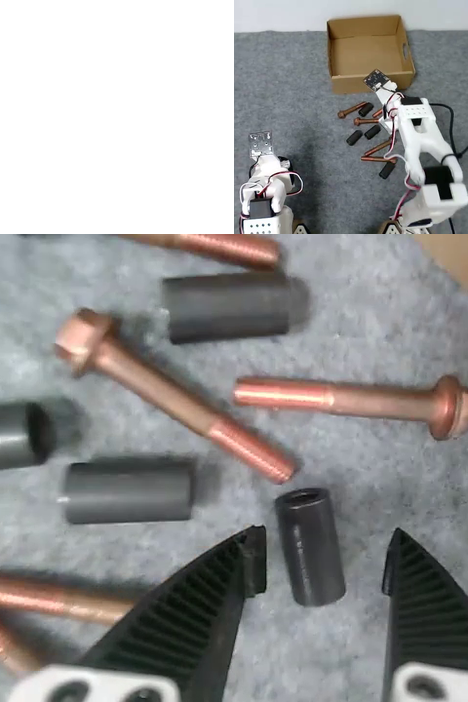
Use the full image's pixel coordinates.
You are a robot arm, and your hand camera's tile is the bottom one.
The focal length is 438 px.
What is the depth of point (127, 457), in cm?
13.6
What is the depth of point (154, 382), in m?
0.12
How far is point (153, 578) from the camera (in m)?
0.14
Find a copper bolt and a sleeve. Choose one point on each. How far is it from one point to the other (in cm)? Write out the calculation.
Copper bolt: at (358, 400), depth ≈ 13.7 cm
Sleeve: at (309, 546), depth ≈ 13.4 cm
Difference in the image plane ≈ 4.8 cm
Depth difference = 13.7 − 13.4 = 0.3 cm
Straight-line distance = √(difference in the image plane² + depth difference²) = √(4.8² + 0.3²) = 4.8 cm
